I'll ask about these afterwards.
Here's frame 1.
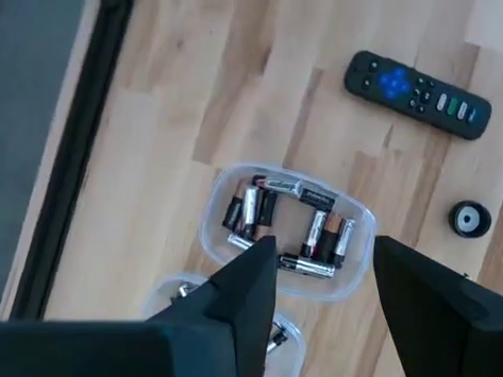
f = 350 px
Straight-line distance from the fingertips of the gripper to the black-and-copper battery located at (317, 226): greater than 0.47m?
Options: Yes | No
No
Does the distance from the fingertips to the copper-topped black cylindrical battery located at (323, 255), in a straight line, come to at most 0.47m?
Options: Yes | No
Yes
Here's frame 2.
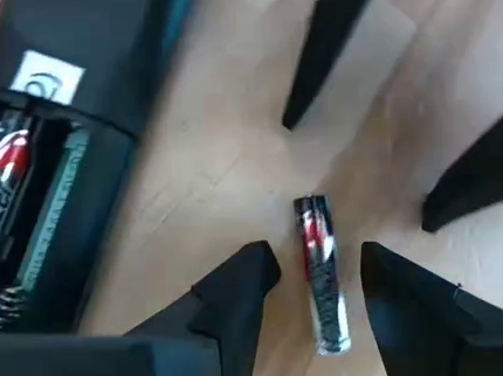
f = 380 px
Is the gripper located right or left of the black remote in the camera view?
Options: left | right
right
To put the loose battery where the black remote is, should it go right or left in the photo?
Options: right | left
left
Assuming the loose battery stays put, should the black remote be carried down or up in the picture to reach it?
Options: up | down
down
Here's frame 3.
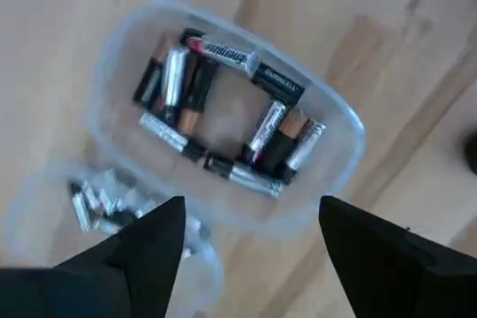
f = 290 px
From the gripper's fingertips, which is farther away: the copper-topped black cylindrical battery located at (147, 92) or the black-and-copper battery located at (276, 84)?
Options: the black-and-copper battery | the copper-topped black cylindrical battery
the copper-topped black cylindrical battery
